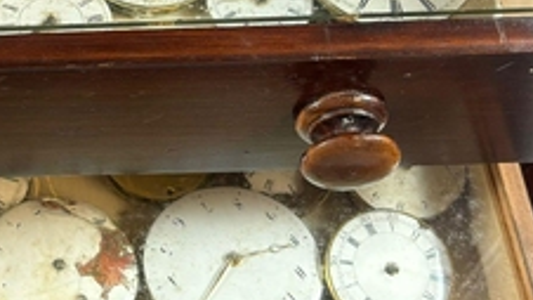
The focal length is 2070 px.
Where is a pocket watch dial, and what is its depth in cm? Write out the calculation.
Location: (232, 268)
Edge pixels: (147, 237), (319, 296)
Apparent span = √((319 - 147)² + (296 - 237)²) = 182 px
Actual span ≈ 4.8 cm
Distance = focal length × actual span / apparent span = 2070 × 4.8 / 182 = 54.6 cm
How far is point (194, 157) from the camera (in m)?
0.521
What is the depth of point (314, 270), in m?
0.547
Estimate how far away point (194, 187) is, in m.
0.564
